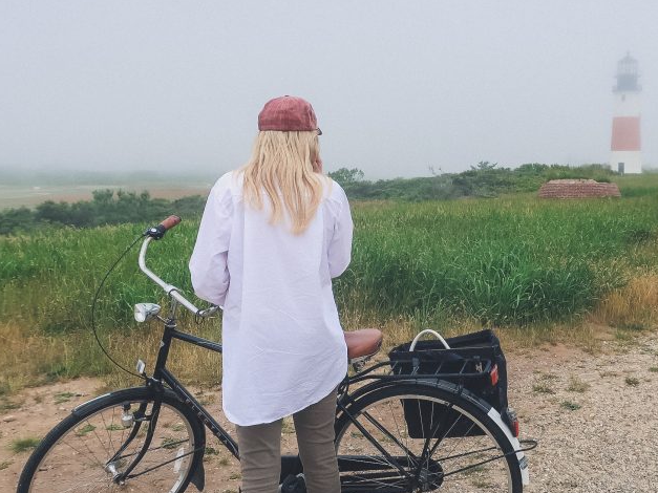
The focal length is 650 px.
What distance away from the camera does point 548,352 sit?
21.6 feet

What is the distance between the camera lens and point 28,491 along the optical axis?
3.37 metres

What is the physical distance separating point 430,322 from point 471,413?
437cm

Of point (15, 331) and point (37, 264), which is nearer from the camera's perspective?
point (15, 331)

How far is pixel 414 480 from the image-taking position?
3136mm

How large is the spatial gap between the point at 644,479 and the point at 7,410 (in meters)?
5.02

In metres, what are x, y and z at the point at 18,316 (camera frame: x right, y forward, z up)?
(-3.64, 8.12, -0.83)

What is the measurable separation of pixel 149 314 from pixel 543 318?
5.49 m

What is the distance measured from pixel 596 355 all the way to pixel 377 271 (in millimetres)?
2789

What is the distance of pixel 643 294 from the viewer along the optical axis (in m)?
7.91

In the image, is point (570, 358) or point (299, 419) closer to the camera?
point (299, 419)

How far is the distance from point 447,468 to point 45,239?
486 inches

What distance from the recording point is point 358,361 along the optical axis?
3195mm

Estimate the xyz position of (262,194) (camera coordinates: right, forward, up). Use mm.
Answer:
(-235, 2408, 190)

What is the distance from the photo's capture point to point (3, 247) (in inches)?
490

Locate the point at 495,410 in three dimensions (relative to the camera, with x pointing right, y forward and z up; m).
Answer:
(0.77, 2.93, -0.76)

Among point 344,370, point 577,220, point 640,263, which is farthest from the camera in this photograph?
point 577,220

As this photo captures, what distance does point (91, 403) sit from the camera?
10.5 ft

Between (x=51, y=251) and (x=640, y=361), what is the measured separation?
9578 mm

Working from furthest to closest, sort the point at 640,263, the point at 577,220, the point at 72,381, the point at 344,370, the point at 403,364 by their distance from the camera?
the point at 577,220 → the point at 640,263 → the point at 72,381 → the point at 403,364 → the point at 344,370

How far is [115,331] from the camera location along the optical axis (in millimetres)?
7485

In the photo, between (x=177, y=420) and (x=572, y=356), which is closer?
(x=177, y=420)

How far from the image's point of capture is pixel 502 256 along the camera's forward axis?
27.9ft
